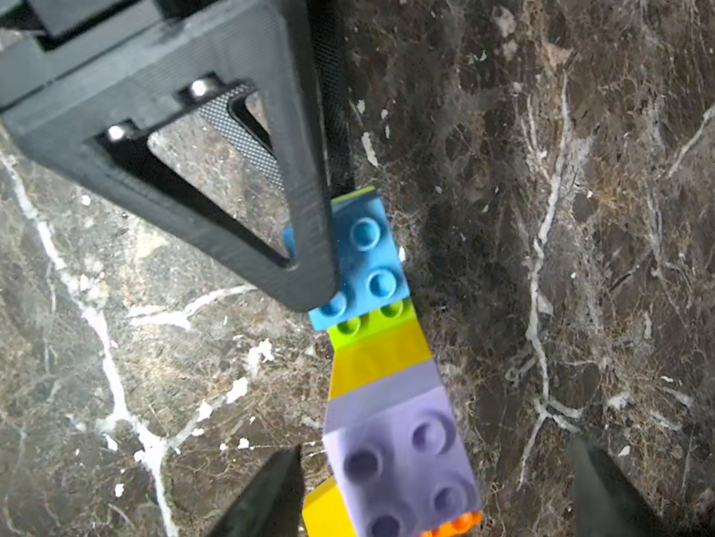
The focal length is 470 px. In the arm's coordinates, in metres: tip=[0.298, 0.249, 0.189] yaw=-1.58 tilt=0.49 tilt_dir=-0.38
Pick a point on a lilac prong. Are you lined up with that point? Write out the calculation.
Lilac prong: pixel (405, 454)
Where the gripper would land: (413, 414)
Error right in the picture: about -0.002 m
Error up in the picture: about -0.009 m
Picture right, in the arm's axes = (cos(yaw), sin(yaw)) = (cos(-1.58), sin(-1.58)) = (-0.009, -1.000)
Picture up, in the arm's axes = (-sin(yaw), cos(yaw)) = (1.000, -0.009)
Move = error right * picture right + error up * picture up = -0.002 * (-0.009, -1.000) + (-0.009) * (1.000, -0.009) = (-0.009, 0.002) m
New position = tip + move = (0.298, 0.249) + (-0.009, 0.002) = (0.289, 0.251) m
Distance to move = sqrt((-0.009)^2 + 0.002^2) = 0.009 m
Lined up (within 0.02 m)? 0.009 < 0.02, so yes
